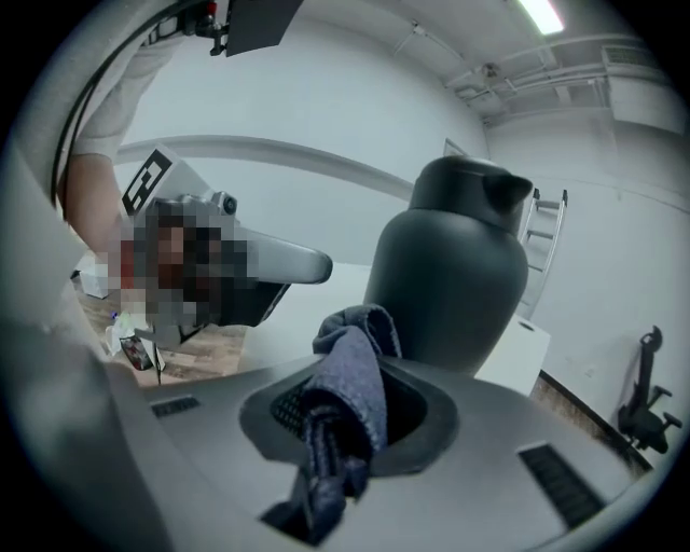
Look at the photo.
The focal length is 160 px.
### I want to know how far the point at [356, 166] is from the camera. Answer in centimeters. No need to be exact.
139 centimeters

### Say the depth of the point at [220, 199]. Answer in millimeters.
125 millimeters

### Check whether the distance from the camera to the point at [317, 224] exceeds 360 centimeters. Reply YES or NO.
NO

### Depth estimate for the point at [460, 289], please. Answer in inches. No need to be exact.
4 inches

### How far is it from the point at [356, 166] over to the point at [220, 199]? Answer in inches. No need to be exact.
63 inches

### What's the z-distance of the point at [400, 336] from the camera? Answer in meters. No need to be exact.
0.11 meters

